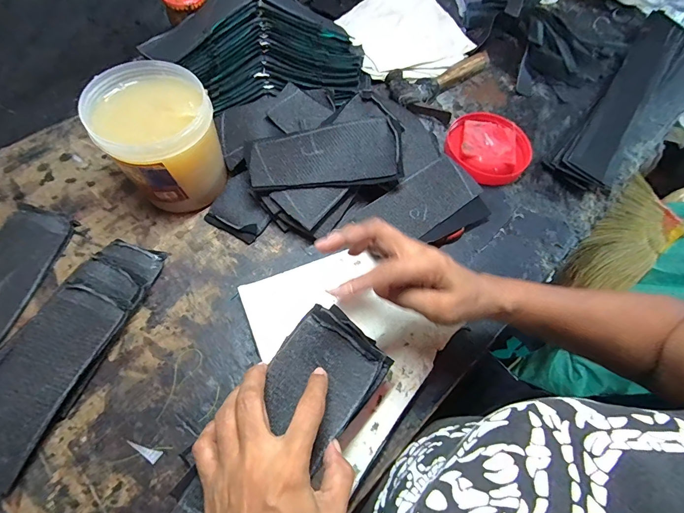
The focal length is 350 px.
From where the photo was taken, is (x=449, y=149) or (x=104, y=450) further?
(x=449, y=149)

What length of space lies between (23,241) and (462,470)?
1.675 ft

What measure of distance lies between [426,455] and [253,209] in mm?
333

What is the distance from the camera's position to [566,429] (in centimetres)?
22.0

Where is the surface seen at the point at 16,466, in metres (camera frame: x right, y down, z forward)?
(-0.288, 0.185, 0.305)

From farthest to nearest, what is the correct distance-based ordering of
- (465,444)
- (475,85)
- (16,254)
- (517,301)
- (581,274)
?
(581,274), (475,85), (16,254), (517,301), (465,444)

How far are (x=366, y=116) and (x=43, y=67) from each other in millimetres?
457

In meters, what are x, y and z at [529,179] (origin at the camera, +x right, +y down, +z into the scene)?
(0.277, -0.114, 0.510)

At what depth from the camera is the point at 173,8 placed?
0.462 metres

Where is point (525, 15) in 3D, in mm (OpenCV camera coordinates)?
(329, -434, 620)

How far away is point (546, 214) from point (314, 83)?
14.89 inches

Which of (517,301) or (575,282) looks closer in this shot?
(517,301)

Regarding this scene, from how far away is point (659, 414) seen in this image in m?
0.211

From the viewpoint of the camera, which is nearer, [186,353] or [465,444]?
[465,444]

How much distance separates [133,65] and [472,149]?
43.1 cm

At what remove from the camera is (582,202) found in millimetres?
497

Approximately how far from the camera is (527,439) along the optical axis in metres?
0.222

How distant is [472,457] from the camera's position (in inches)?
9.16

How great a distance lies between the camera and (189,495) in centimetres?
25.0

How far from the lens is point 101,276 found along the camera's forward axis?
0.381 metres

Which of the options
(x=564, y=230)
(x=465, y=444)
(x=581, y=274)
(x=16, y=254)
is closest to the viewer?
(x=465, y=444)

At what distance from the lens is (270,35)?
460 mm

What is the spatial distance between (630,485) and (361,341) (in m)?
0.187
